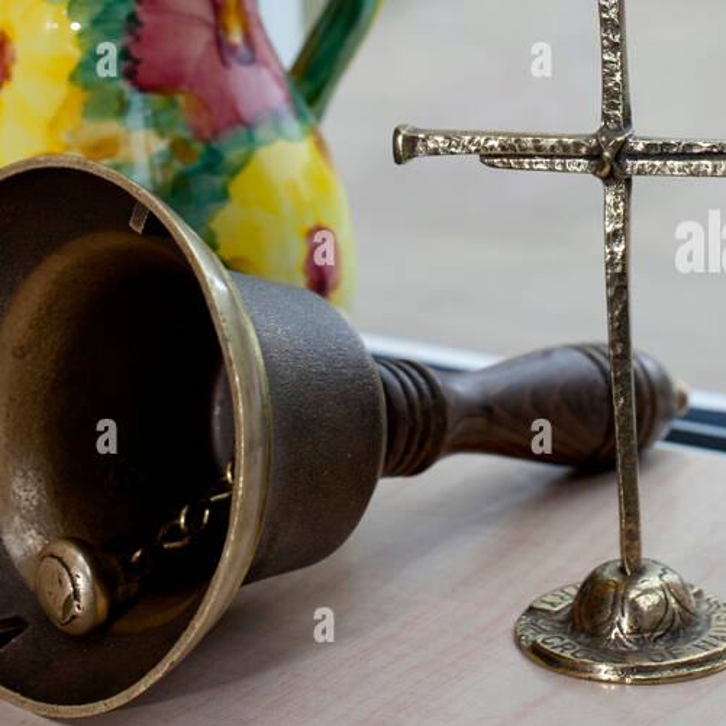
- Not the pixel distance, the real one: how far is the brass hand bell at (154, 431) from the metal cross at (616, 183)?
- roughly 158 mm
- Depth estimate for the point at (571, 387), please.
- roughly 898 mm
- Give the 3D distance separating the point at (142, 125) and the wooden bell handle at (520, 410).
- roughly 135 mm
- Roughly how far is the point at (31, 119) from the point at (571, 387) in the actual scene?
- roughly 172 mm
